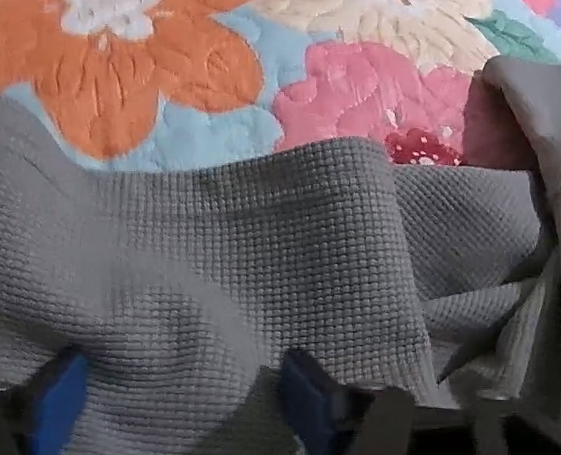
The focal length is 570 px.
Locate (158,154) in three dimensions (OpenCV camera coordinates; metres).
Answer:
(-0.051, -0.031, 0.235)

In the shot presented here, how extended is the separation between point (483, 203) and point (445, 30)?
0.505 feet

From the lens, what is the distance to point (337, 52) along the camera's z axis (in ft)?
0.950

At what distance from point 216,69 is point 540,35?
23.7 centimetres

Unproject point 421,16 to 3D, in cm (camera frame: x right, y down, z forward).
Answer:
(8.9, -12.7, 32.2)

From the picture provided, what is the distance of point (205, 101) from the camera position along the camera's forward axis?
255 mm

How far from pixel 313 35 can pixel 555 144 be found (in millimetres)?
137

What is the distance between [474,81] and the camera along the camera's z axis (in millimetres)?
305

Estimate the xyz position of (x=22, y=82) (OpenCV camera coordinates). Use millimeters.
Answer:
(-118, -69, 240)

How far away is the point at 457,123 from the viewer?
285 millimetres

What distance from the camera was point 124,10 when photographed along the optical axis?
275 mm

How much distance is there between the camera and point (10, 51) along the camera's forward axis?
9.75 inches

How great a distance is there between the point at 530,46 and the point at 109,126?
27.3 cm

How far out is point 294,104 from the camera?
266mm

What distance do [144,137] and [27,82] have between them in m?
0.065

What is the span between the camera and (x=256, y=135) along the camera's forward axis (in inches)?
9.92

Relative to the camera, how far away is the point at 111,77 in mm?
251
